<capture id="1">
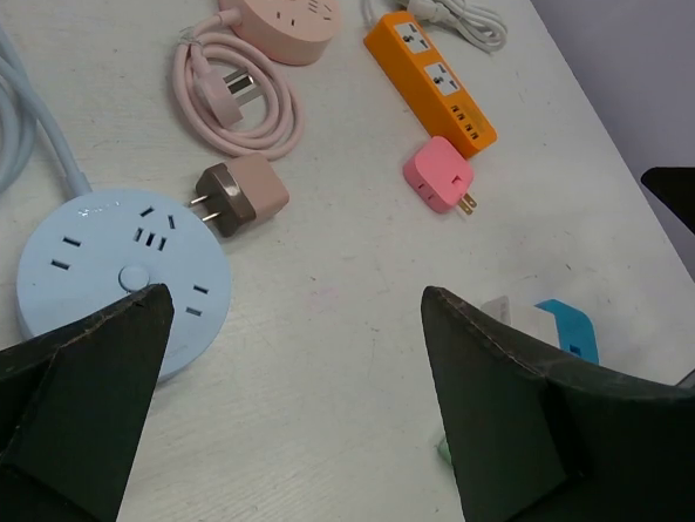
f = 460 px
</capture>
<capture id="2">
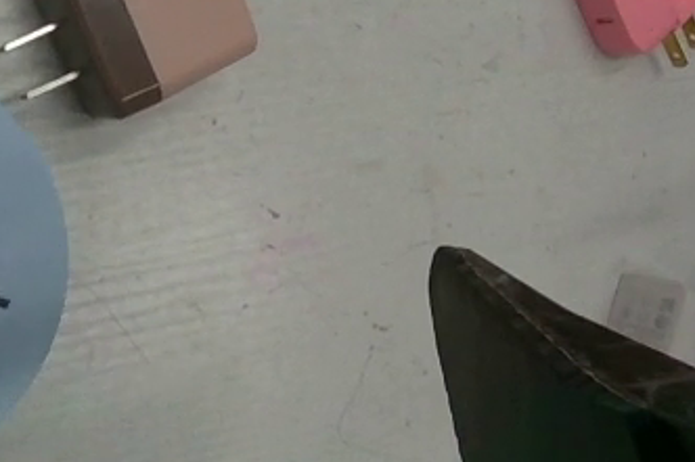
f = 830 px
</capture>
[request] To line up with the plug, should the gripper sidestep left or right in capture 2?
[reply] Left.
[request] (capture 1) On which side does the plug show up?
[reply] Left.
